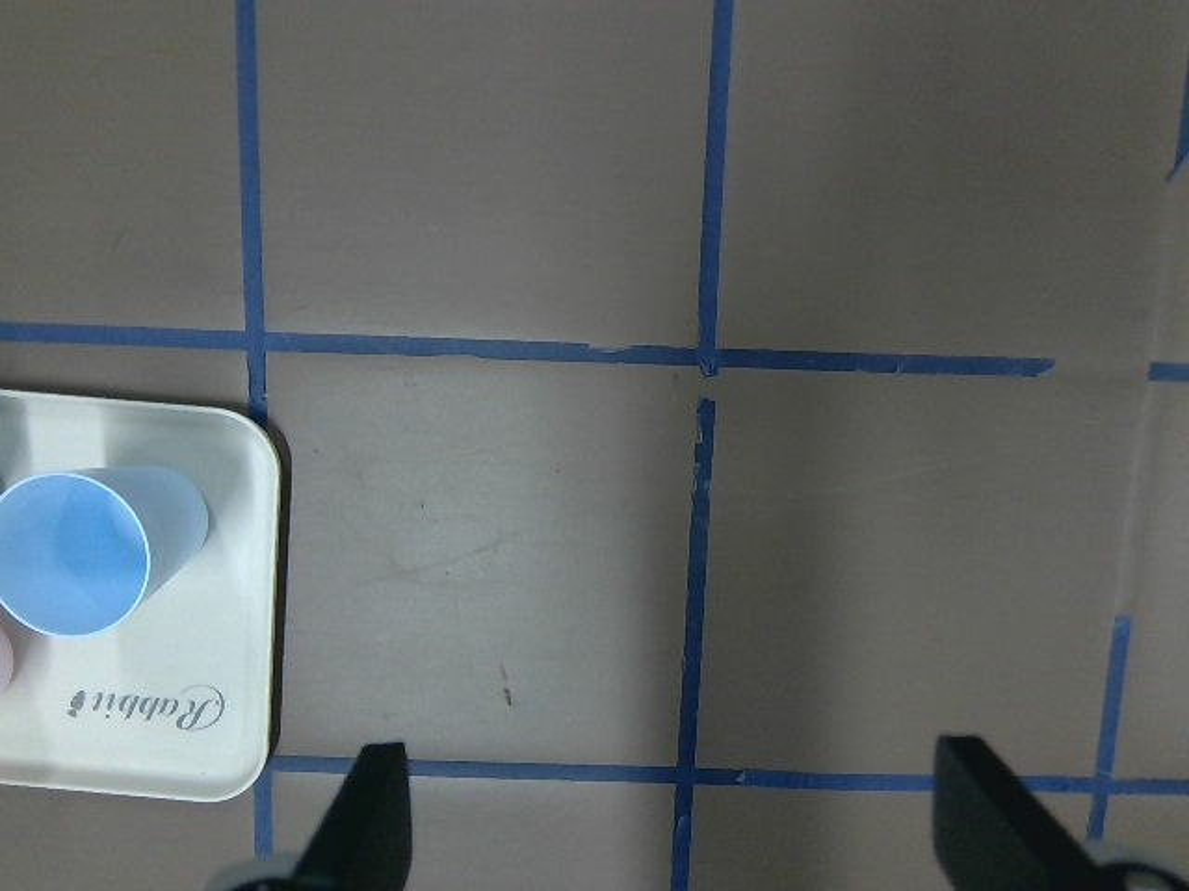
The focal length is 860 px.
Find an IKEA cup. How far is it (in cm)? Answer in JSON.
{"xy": [93, 539], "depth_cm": 44.8}
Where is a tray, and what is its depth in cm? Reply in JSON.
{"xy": [151, 706], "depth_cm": 48.4}
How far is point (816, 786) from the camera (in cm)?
49.4
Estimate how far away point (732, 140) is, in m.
0.442
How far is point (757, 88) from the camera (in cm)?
43.9
